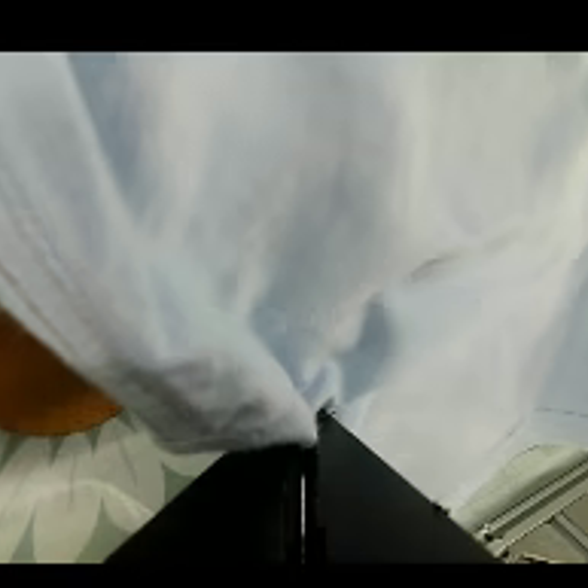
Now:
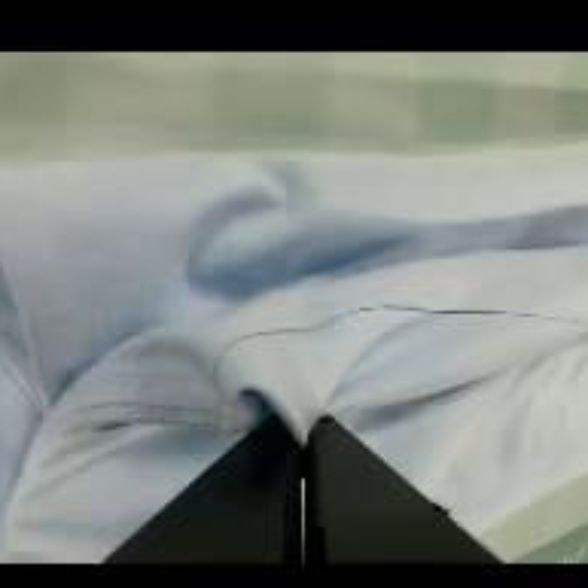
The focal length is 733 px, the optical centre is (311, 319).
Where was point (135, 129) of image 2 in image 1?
out of view
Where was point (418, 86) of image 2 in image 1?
out of view
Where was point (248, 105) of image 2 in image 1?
out of view
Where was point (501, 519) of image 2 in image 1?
out of view
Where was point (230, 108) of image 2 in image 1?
out of view
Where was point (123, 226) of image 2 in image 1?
out of view
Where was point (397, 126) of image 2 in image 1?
out of view
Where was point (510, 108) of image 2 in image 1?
out of view
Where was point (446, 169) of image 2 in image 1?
out of view
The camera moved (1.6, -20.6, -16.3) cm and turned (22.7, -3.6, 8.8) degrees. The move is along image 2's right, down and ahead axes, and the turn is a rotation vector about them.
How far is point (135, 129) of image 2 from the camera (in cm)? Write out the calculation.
Same point in image 1: out of view, so can't triangulate
Depth by eye ~ 18.8 cm
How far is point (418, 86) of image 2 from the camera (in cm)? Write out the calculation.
Same point in image 1: out of view, so can't triangulate
Depth by eye ~ 24.4 cm
